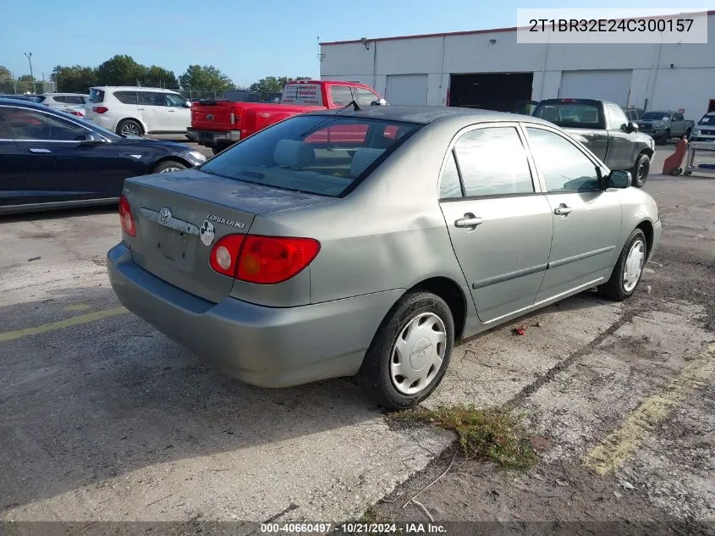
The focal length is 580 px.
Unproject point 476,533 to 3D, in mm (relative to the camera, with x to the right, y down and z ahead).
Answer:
(478, 1062, 2340)

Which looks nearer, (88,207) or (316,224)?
(316,224)

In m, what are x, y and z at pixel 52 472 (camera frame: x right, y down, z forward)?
(-1.36, 0.91, 2.59)

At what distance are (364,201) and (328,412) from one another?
118 cm

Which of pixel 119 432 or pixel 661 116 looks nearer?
pixel 119 432

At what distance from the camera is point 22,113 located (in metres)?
7.15

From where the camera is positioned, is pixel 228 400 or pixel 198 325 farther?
pixel 228 400

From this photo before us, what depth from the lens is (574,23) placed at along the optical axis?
33.5m

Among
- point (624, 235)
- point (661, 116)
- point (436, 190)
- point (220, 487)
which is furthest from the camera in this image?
point (661, 116)

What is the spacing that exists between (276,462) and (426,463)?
70 centimetres

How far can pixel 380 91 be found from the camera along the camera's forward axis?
149ft

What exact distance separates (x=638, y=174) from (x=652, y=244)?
8.28 metres

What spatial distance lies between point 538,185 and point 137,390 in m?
2.81

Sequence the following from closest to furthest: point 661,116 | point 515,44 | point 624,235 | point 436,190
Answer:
point 436,190 → point 624,235 → point 661,116 → point 515,44

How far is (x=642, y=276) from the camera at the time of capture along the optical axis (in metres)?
6.01

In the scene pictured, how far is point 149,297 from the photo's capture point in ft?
10.0

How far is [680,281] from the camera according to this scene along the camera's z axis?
589 centimetres

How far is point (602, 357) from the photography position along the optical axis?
13.2 feet

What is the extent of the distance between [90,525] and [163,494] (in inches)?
11.8

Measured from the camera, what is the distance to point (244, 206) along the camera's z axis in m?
2.72

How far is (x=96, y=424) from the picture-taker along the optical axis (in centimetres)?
296

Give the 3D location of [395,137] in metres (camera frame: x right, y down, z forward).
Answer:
(0.21, -0.73, 3.28)

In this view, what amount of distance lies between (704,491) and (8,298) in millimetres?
4903
